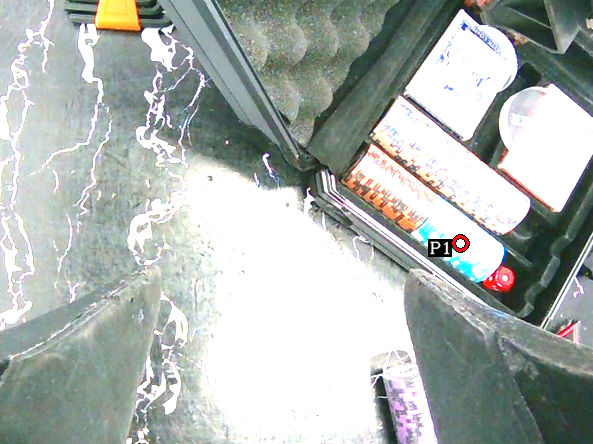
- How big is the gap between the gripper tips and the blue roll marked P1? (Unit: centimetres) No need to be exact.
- About 23 centimeters straight-line.
